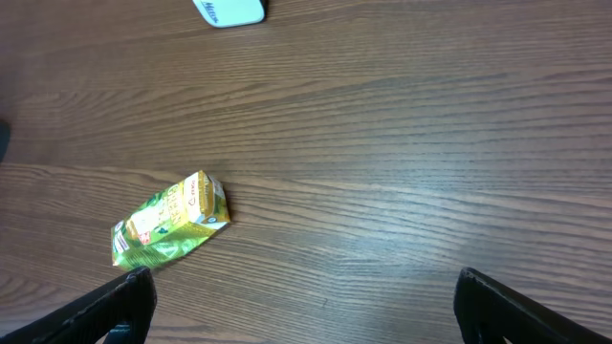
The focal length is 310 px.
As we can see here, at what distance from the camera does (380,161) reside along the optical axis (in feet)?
1.040

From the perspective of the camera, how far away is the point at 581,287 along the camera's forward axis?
243 millimetres

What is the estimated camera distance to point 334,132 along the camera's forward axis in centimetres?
34.2

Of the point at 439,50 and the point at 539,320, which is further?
the point at 439,50

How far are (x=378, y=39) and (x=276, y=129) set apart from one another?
156 millimetres

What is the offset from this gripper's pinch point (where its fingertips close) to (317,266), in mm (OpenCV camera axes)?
(15, 60, 213)

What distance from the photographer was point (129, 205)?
15.79 inches

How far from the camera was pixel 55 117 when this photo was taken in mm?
495

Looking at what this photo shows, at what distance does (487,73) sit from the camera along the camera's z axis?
309mm

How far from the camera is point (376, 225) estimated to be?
0.990 feet

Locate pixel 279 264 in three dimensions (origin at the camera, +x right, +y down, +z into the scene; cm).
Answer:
(-2.4, 9.7, 32.0)

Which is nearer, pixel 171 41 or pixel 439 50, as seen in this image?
pixel 439 50

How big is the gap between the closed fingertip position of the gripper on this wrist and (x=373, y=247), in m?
0.217

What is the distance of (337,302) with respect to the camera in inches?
11.56

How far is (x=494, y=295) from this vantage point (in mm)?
76

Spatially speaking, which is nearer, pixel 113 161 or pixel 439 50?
pixel 439 50

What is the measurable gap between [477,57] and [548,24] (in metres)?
0.071

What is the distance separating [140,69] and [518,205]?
20.10 inches

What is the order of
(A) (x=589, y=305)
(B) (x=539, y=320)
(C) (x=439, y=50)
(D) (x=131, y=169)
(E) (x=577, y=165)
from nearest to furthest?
(B) (x=539, y=320), (A) (x=589, y=305), (E) (x=577, y=165), (C) (x=439, y=50), (D) (x=131, y=169)

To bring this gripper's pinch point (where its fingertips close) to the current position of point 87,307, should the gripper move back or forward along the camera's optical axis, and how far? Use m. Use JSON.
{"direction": "back", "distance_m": 0.027}

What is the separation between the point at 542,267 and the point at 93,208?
51.2 centimetres

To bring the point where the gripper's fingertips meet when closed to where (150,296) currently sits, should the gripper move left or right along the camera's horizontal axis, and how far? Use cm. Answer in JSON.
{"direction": "left", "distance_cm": 4.6}

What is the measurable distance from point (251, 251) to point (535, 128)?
11.90 inches

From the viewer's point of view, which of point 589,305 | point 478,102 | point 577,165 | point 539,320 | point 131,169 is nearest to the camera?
point 539,320

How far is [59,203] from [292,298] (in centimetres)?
37.4

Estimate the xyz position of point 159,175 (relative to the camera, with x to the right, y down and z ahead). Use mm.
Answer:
(-186, 6, 399)

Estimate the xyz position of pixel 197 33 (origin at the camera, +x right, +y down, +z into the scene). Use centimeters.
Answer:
(-15.3, -19.8, 44.8)
